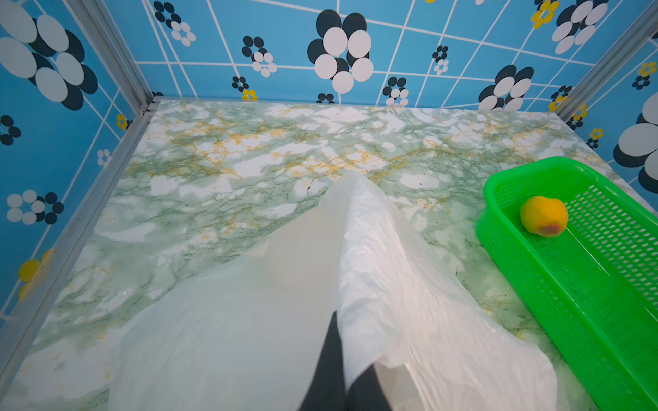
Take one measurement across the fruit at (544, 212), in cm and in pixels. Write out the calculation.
True span ≈ 6.2 cm
Edge pixels: (540, 235), (547, 198)
Span in pixels = √((547 - 540)² + (235 - 198)²) = 38 px
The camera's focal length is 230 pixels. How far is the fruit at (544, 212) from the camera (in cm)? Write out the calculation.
Depth = focal length · true span / span in pixels = 230 · 6.2 / 38 = 37.5 cm
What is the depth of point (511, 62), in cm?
60.9
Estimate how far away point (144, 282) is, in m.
0.307
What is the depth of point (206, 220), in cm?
36.7
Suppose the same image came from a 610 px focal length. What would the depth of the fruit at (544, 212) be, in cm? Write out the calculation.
Depth = focal length · true span / span in pixels = 610 · 6.2 / 38 = 99.5 cm
